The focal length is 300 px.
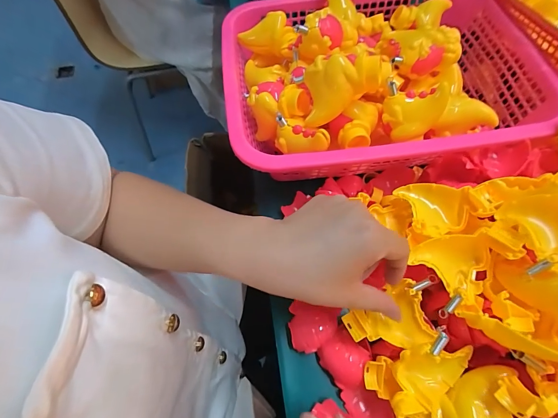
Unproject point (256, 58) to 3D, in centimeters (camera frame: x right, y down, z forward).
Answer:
(-2.9, -19.1, 38.5)

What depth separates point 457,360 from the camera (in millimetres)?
236

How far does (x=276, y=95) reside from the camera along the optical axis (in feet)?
1.025

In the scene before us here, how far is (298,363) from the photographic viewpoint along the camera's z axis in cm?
30.0

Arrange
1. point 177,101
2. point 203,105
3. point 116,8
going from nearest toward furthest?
1. point 116,8
2. point 203,105
3. point 177,101

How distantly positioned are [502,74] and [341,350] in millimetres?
375

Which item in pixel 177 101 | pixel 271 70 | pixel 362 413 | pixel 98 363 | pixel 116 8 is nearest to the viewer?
pixel 98 363

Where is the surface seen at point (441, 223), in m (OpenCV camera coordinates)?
(0.143, 0.013, 0.265)

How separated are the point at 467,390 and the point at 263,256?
0.184m

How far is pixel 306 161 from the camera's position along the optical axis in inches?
11.06

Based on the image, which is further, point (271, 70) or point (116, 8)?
point (116, 8)

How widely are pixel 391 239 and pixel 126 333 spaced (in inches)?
7.06

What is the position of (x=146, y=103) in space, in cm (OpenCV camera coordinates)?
(-65.7, -52.1, 149.9)

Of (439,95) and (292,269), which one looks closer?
(292,269)

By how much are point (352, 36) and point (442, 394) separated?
0.347m

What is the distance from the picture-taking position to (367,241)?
0.658 feet

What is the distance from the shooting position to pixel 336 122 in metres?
0.298

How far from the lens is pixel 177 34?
2.813 ft

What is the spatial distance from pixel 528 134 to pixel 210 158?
2.662 feet

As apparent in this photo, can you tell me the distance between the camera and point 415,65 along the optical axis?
321mm

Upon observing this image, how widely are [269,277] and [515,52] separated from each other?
15.25 inches

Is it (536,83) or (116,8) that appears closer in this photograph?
(536,83)

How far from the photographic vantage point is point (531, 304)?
0.729 feet
